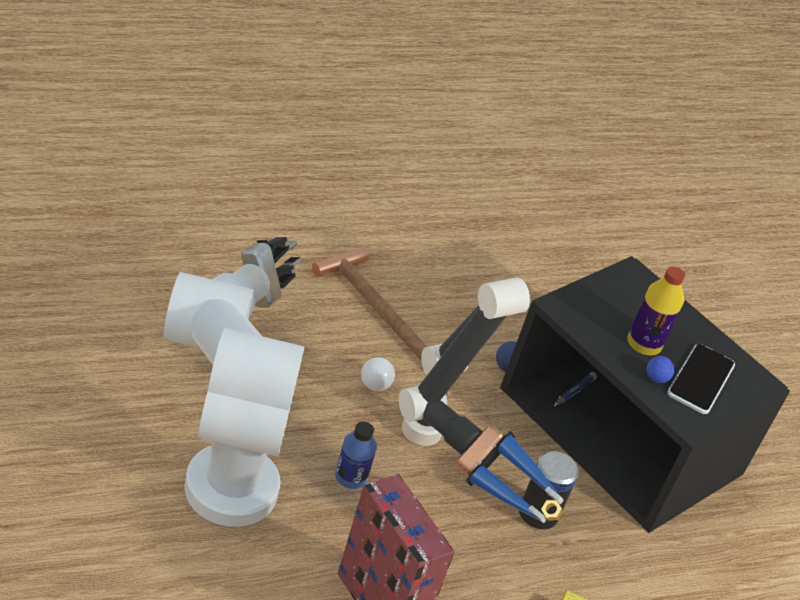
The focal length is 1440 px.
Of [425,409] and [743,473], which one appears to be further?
[743,473]

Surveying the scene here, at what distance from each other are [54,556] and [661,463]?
101.3 centimetres

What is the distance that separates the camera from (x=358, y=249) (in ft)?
8.742

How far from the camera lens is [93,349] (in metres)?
2.376

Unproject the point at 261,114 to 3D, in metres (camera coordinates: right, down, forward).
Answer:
(-0.285, -0.381, 2.956)

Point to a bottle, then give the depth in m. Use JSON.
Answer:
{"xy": [657, 313], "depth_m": 2.274}

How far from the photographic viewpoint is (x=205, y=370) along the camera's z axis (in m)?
2.394

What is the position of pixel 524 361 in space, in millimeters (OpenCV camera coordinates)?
(214, 106, 2469)

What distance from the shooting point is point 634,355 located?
7.628 feet

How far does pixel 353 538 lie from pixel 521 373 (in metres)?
0.548

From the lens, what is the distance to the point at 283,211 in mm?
2741

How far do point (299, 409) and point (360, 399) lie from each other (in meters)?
0.110

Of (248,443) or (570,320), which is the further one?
(570,320)

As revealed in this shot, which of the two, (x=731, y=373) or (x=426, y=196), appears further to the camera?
(x=426, y=196)

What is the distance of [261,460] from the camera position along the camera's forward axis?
2134 millimetres

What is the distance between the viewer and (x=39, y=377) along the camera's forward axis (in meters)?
2.307

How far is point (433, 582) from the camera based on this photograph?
1.986 metres

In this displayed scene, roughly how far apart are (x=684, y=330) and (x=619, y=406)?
201 millimetres
